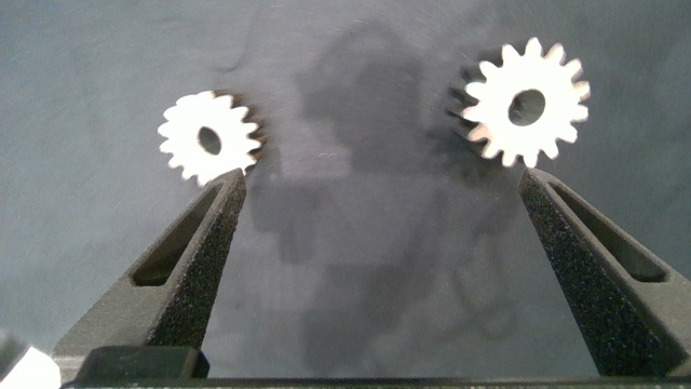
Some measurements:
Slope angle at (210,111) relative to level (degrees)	2
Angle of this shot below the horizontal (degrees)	71
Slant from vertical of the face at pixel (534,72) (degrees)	82
